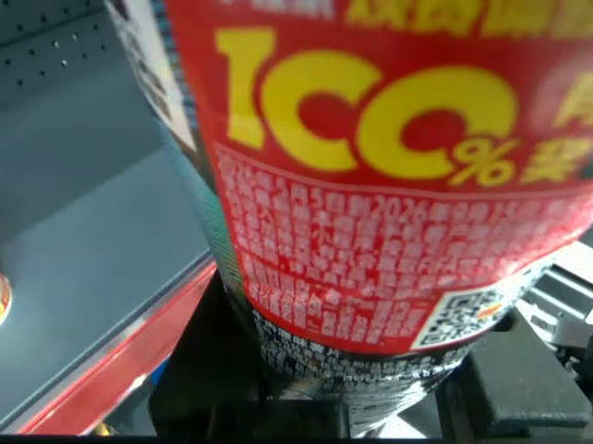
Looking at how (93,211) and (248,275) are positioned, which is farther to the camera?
(93,211)

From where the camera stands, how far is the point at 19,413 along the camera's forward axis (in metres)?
0.25

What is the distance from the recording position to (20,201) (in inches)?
13.00

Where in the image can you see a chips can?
(409, 185)

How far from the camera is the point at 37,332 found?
0.27m

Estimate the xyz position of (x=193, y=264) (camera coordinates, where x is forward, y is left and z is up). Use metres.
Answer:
(0.323, 0.081, -0.034)

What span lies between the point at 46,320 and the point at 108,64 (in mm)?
289

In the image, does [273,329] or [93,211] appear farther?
[93,211]

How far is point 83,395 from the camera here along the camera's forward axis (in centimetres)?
27.2

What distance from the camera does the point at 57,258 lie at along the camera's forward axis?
0.31m

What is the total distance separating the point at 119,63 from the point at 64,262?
0.25m

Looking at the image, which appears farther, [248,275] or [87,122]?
[87,122]

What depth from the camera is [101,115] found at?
399 millimetres

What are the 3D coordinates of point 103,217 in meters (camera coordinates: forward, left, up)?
(0.333, 0.157, 0.003)

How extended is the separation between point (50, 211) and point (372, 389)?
13.20 inches

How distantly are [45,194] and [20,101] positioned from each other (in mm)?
120

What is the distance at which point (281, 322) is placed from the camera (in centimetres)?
6.2

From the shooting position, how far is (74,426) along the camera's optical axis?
10.83 inches
